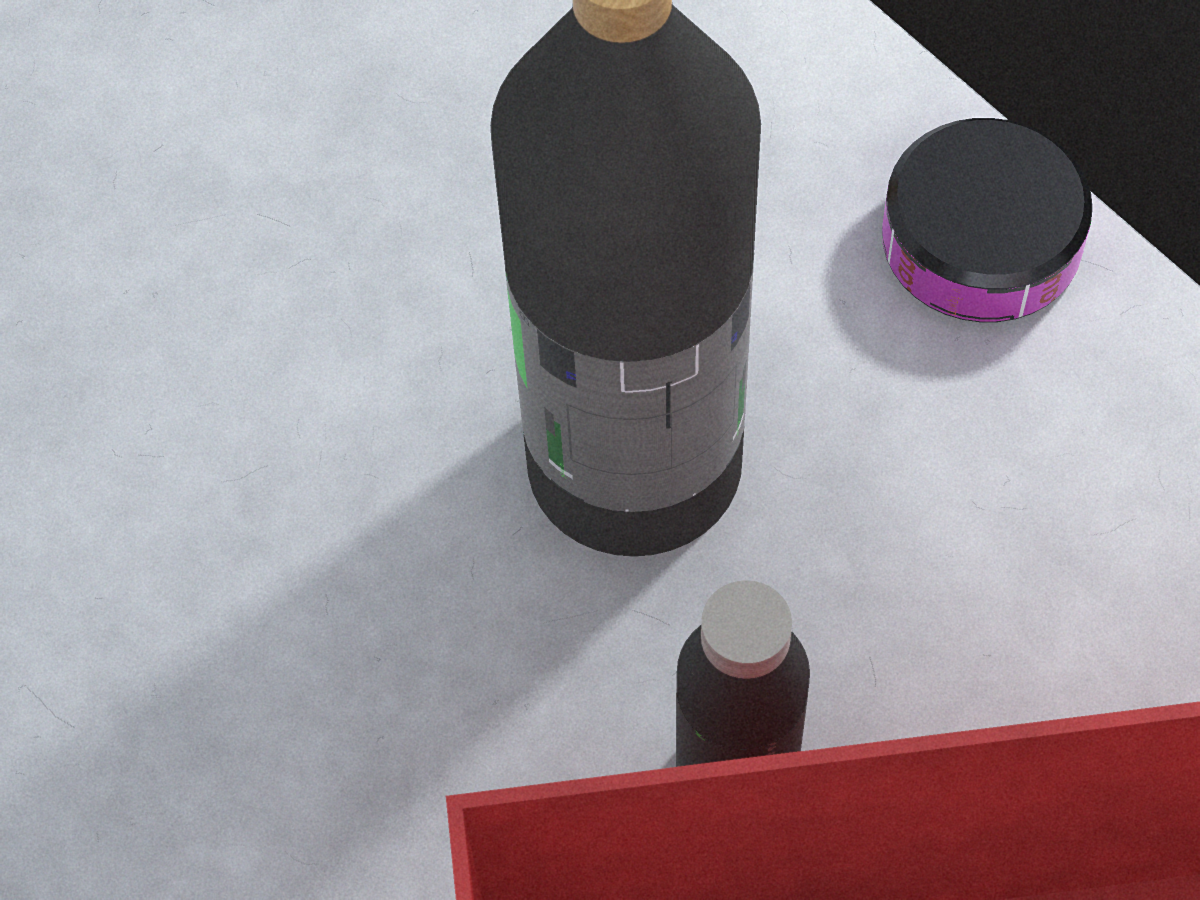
The camera's distance to pixel <671, 757> comes out to 94 cm.
The estimated depth of pixel <1171, 690> from the camera is 95 cm.
From where the picture was taken, the can at <986, 219> is about 101 cm away.
The nearer to the camera, of pixel <894, 248> and the bottle at <741, 679>, is the bottle at <741, 679>.
